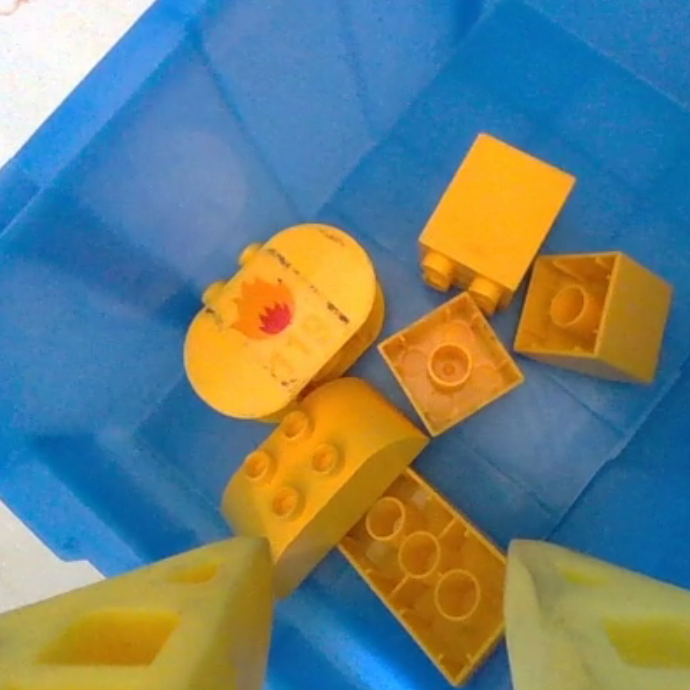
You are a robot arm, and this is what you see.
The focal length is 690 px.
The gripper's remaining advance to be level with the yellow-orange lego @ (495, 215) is 5 inches.
